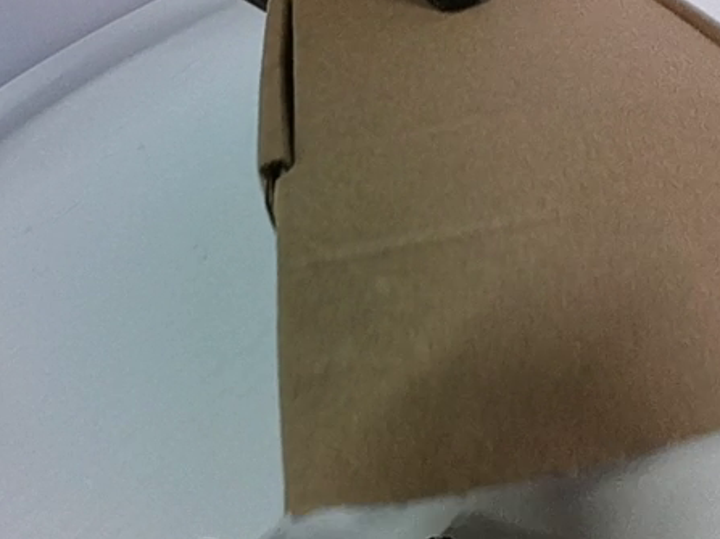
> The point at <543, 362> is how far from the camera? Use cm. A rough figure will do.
6 cm, roughly.
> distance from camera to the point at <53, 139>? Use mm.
Roughly 267 mm.
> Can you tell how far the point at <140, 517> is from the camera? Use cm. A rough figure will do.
It's 12 cm away.
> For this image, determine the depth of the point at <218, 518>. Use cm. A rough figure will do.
Approximately 11 cm.
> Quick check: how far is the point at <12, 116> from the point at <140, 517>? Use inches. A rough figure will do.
I get 12 in.
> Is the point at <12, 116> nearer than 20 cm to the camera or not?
No.
